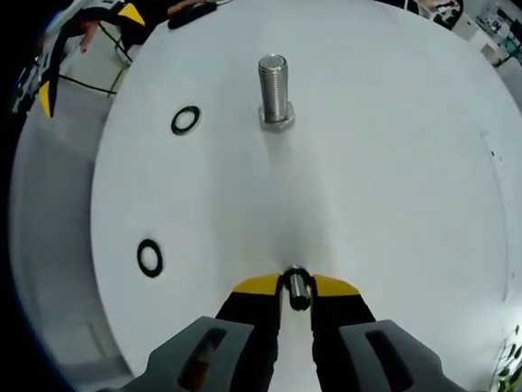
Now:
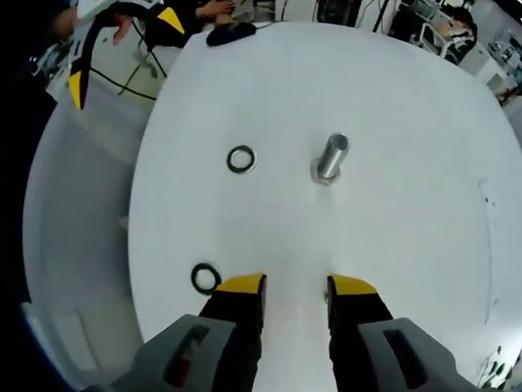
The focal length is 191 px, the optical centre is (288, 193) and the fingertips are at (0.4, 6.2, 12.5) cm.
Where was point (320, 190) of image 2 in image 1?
[271, 139]
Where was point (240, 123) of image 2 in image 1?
[196, 90]
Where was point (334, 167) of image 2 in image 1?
[280, 103]
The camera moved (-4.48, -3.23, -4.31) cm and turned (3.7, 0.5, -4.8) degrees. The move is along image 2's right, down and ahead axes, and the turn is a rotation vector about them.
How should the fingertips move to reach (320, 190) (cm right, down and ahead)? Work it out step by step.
Match in image 1: (271, 139)
Lens distortion: small
Corrected for the turn = (271, 139) rotated by (-3.7, -0.5, 4.8) degrees = (274, 151)
Disparity in x = 274 - 320 = -46 px
Pixels from centre = 274 - 288 = -14 px
Depth = (focal length * move right - pixels from centre * move ahead) / disparity = (191 * (-4.48) - (-14) * (-4.31)) / (-46) = (-855.68 - 60.34) / (-46) = -916.02 / (-46) = 19.9 cm
Right of the camera = (x - centre x) * depth / focal length = (320 - 288) * 19.9 / 191 = 3.3 cm
Down from the camera = (y - centre y) * depth / focal length = (190 - 193) * 19.9 / 191 = -0.3 cm
Offset = (right, down, depth) - fingertips = (3.3, -0.3, 19.9) - (0.4, 6.2, 12.5) = (2.9, -6.5, 7.4) cm
Between the fingers? no
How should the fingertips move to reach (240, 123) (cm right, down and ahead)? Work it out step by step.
Match in image 1: (196, 90)
Lens distortion: too large to triangulate
Depth by eye: about 22.4 cm
Right of the camera: about -6.0 cm
Down from the camera: about -8.7 cm
Offset = (right, down, depth) - fingertips = (-6.0, -8.7, 22.4) - (0.4, 6.2, 12.5) = (-6.4, -14.9, 9.9) cm
Between the fingers? no
